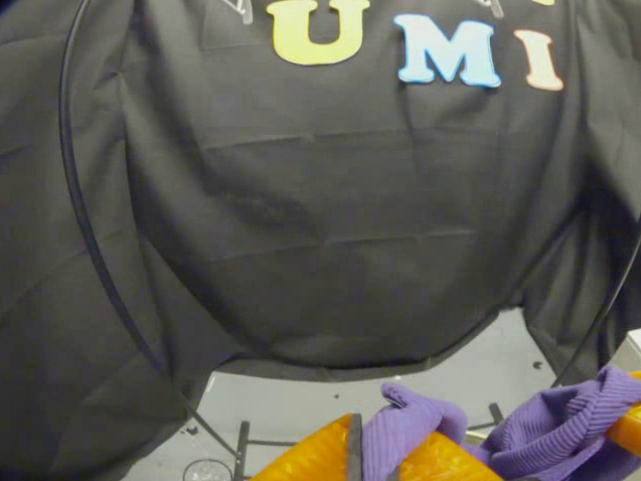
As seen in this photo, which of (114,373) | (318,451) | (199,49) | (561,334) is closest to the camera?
(318,451)

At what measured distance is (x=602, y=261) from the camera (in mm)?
896

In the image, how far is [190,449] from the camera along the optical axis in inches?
28.73

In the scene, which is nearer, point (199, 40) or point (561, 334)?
point (199, 40)

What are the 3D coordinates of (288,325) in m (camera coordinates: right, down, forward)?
(-0.115, 0.326, 1.058)

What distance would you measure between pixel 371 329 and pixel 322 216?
0.48 meters

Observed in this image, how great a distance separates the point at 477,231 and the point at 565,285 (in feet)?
1.92

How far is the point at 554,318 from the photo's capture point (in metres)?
1.08

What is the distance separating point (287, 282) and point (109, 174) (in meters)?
0.67

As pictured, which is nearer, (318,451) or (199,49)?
(318,451)

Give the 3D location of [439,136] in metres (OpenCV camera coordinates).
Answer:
(0.351, -0.365, 0.885)

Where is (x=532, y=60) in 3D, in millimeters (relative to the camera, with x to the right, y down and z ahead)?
(721, -751, 789)

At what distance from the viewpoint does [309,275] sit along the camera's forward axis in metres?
0.99

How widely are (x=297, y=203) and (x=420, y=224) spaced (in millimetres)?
383

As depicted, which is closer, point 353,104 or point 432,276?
point 353,104

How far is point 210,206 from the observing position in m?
0.91

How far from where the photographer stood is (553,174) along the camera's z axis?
97.0 centimetres

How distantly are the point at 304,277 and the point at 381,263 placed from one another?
0.811ft

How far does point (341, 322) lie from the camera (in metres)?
1.05

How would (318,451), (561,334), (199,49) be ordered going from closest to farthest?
(318,451), (199,49), (561,334)

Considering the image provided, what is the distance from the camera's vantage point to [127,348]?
752 mm

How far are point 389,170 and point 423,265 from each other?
0.36 m

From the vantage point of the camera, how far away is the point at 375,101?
851mm
